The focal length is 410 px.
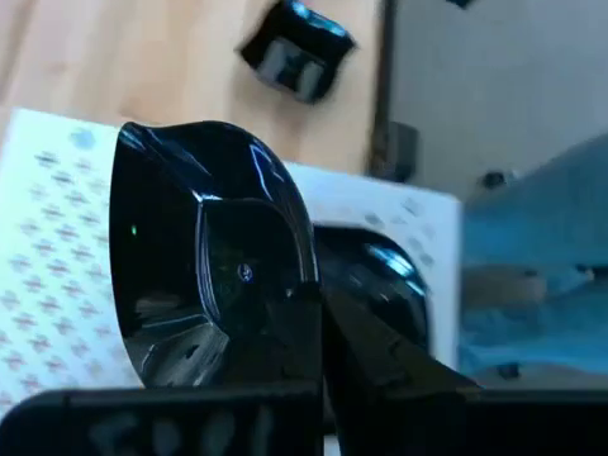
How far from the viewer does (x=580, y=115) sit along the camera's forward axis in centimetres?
163.0

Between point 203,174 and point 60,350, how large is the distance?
0.342 ft

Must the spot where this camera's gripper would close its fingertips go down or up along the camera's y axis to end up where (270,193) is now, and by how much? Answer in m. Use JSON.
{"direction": "up", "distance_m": 0.031}

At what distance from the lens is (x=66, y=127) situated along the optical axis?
0.613 ft

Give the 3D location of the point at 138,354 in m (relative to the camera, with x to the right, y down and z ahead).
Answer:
(-0.056, 0.043, 0.135)

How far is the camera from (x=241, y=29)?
0.396 metres

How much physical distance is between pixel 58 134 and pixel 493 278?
54.37 inches

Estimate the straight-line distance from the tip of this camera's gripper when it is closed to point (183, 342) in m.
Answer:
0.053

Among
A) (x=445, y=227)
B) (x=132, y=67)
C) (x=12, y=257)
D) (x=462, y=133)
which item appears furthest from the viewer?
(x=462, y=133)

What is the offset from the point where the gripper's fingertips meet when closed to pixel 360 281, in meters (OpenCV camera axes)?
(0.018, 0.003, 0.066)

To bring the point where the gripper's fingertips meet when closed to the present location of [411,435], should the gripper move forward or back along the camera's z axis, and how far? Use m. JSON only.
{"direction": "back", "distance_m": 0.059}

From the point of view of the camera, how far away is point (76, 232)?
17.9 cm

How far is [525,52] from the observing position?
1.625 metres

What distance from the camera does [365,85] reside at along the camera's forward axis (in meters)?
0.420

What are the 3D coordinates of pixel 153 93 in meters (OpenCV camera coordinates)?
(-0.134, -0.120, 0.361)

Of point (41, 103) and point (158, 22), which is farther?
point (158, 22)

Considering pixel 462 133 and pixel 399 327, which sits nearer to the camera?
pixel 399 327

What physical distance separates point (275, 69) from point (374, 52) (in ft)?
0.391

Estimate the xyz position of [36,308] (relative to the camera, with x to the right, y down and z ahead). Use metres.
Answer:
(-0.114, 0.034, 0.169)

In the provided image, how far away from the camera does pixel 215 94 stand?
1.234ft

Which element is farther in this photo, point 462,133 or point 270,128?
point 462,133

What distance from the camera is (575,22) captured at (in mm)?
1732

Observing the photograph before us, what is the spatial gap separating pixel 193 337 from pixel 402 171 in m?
0.262

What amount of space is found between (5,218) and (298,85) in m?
0.273

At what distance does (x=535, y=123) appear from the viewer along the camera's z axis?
156.2 cm

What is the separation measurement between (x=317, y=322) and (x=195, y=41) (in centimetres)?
37.2

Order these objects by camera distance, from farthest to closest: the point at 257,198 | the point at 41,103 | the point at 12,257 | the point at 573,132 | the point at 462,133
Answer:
the point at 573,132
the point at 462,133
the point at 41,103
the point at 12,257
the point at 257,198
